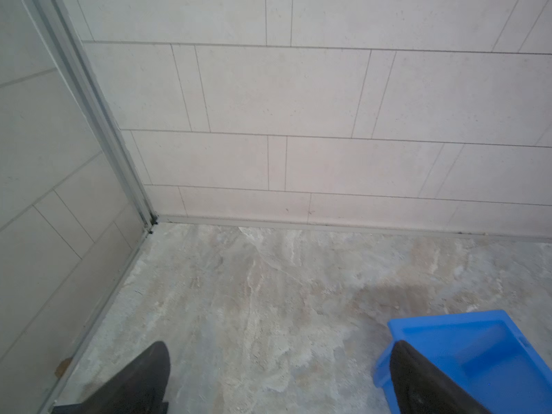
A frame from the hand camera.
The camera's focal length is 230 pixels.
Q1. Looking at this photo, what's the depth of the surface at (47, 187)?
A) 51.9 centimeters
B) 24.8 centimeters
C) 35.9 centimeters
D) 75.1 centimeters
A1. C

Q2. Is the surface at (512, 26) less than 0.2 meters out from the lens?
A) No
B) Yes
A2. A

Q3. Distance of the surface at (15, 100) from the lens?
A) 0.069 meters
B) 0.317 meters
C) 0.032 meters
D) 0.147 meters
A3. B

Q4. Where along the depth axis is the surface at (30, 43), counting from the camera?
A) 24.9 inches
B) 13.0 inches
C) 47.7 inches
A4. B

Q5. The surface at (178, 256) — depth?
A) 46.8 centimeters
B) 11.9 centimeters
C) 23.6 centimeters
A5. A

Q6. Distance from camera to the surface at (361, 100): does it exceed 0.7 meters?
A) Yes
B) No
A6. B

